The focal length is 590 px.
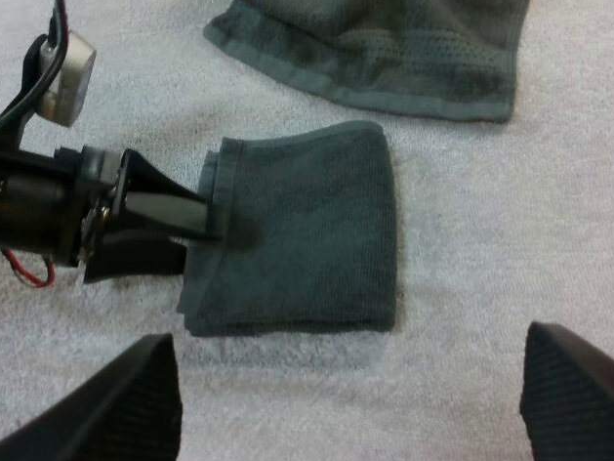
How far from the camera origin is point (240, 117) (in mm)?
477

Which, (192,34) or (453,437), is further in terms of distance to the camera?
(192,34)

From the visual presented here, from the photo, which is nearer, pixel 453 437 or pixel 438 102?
pixel 453 437

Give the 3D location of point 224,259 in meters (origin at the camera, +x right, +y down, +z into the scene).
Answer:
(-0.058, 0.020, 0.419)

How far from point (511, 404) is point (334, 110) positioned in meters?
0.243

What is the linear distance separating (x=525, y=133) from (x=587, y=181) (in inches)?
2.05

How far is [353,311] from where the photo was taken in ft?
1.234

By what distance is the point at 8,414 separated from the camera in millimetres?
420

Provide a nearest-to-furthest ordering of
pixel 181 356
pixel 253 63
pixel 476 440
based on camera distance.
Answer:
pixel 476 440
pixel 181 356
pixel 253 63

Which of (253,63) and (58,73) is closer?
(58,73)

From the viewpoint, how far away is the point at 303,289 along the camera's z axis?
0.397m

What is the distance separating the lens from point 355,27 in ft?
1.496

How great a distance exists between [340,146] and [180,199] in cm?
12.1

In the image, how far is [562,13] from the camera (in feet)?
1.432

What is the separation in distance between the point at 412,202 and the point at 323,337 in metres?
0.110

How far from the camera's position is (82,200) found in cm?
35.3

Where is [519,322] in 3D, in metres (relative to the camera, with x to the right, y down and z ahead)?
(0.128, 0.056, 0.358)

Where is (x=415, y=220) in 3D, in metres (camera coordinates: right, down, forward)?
(0.073, -0.007, 0.402)

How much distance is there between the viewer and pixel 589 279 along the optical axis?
0.358 m

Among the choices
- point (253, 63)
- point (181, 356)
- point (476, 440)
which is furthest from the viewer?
point (253, 63)

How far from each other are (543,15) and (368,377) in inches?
11.52

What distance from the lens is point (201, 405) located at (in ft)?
1.266

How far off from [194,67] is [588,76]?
1.008 feet
